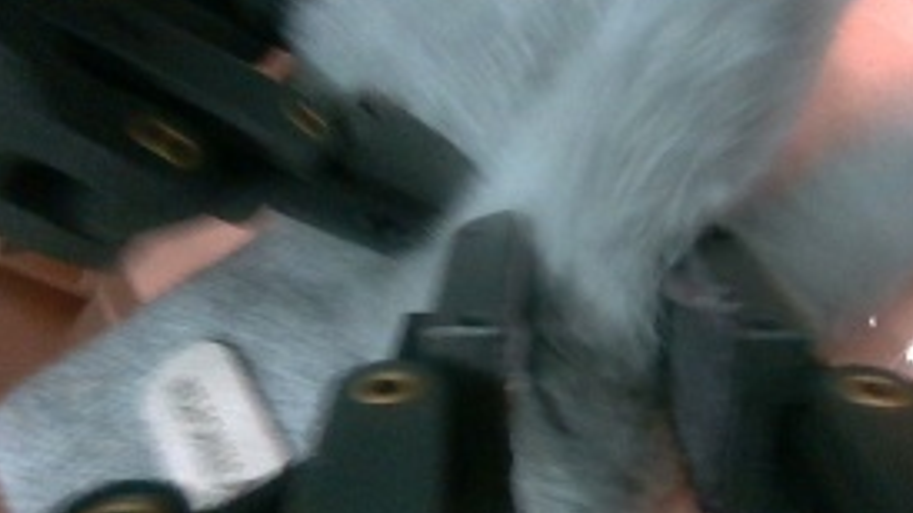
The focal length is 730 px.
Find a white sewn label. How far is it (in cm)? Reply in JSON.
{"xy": [218, 448], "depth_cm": 9.5}
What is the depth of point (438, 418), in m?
0.065
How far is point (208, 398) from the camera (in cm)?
9.8
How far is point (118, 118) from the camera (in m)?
0.087
